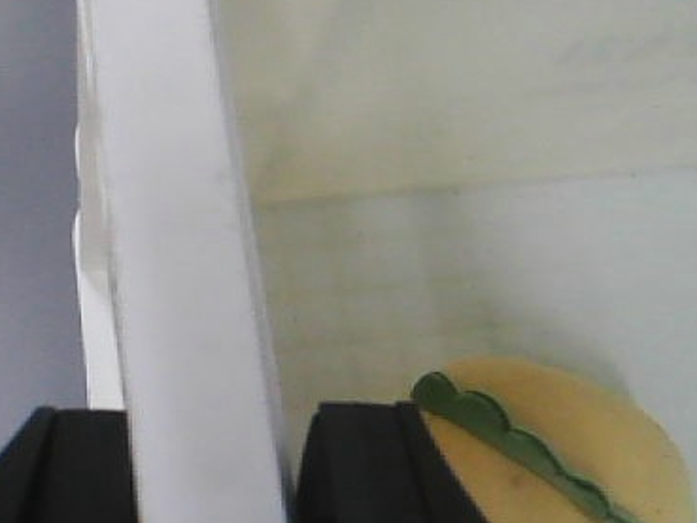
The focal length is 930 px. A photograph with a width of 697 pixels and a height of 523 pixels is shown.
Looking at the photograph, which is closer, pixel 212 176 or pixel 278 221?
pixel 212 176

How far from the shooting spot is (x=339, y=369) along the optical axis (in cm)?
32.9

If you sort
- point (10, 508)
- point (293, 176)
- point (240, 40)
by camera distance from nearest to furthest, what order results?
point (10, 508)
point (240, 40)
point (293, 176)

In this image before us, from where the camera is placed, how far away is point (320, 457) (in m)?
0.094

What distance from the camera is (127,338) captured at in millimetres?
87

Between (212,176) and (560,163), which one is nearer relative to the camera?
(212,176)

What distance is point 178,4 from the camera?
9.8cm

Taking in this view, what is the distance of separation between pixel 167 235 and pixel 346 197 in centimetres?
26.4

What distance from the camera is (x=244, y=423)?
0.280ft

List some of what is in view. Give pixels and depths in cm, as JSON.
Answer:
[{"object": "scalloped green stem", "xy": [524, 454], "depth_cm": 25.3}]

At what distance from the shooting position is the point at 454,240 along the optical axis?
356 mm

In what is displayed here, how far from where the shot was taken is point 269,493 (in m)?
0.083

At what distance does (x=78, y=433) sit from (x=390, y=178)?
0.254m

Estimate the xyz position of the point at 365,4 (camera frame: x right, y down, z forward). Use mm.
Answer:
(4, -63, 230)

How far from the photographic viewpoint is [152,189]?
92 mm

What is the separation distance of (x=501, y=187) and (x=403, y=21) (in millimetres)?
135

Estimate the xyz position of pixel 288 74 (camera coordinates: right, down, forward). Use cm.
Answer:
(-1.7, -5.2, 25.6)

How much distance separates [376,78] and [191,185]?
7.10 inches
